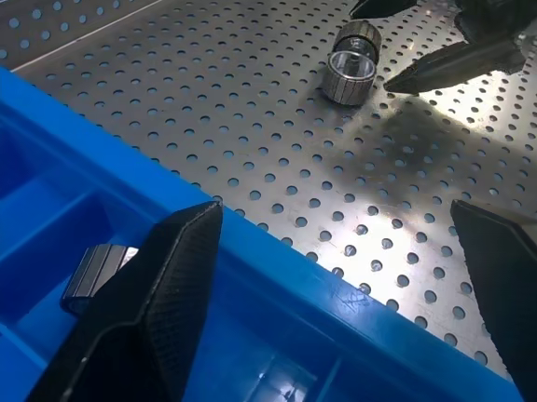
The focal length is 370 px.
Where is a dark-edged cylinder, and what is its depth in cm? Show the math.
Location: (98, 271)
Edge pixels: (61, 306), (117, 245)
Size in the image = sqrt((117 - 61)^2 + (306 - 245)^2) = 83 px
Real size ≈ 2.7 cm
Depth = focal length * real size / size in the image = 370 * 2.7 / 83 = 12.0 cm
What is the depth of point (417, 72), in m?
0.229
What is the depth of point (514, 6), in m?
0.214
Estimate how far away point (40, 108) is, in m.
0.141
